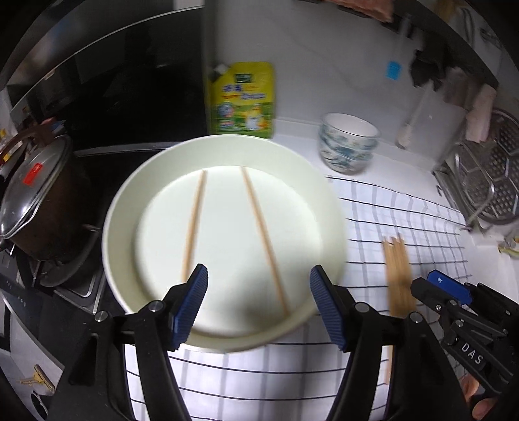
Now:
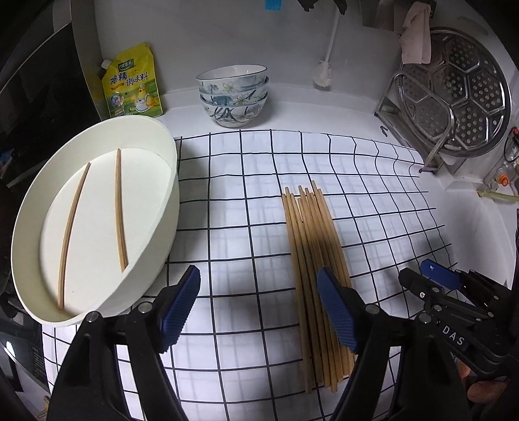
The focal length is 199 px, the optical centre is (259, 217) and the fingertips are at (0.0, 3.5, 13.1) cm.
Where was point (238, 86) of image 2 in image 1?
[363, 145]
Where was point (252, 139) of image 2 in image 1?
[360, 190]
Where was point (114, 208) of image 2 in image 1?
[256, 227]
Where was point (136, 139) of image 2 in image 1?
[268, 163]
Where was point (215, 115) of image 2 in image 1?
[333, 160]
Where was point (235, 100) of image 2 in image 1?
[356, 154]
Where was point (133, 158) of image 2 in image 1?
[262, 180]
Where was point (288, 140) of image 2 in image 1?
[384, 196]
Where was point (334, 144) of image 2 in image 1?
[412, 204]
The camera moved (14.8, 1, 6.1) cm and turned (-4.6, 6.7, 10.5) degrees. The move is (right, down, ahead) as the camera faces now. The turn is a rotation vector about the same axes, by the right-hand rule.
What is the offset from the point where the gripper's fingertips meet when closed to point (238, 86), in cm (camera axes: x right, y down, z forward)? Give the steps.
In image 1: (363, 145)
Lens distortion: too large to triangulate
Depth ~ 24.2 cm
Right of the camera ~ -2.9 cm
Down from the camera ~ -19.0 cm
From the fingertips = (right, down, depth) - fingertips = (-2.9, -19.0, 24.2) - (0.0, 3.5, 13.1) = (-2.9, -22.5, 11.1) cm
Between the fingers? no
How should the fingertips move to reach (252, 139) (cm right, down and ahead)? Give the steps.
In image 1: (360, 190)
Lens distortion: too large to triangulate
Depth ~ 28.8 cm
Right of the camera ~ -1.0 cm
Down from the camera ~ -12.0 cm
From the fingertips = (right, down, depth) - fingertips = (-1.0, -12.0, 28.8) - (0.0, 3.5, 13.1) = (-1.0, -15.5, 15.7) cm
Between the fingers? no
